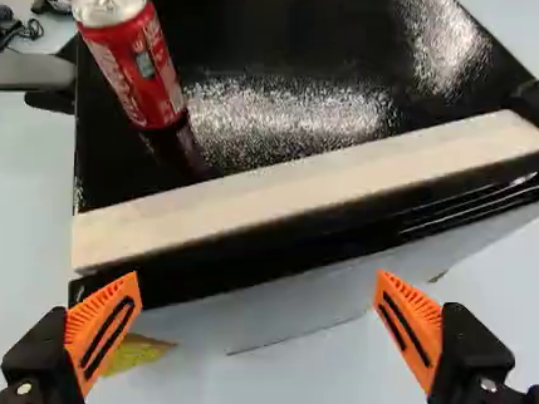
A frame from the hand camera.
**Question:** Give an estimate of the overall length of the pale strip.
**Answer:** Best guess, 16.7 inches.

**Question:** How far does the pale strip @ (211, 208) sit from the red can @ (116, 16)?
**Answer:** Somewhere around 6.1 inches.

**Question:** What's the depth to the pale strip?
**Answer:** Depth: 10.0 inches.

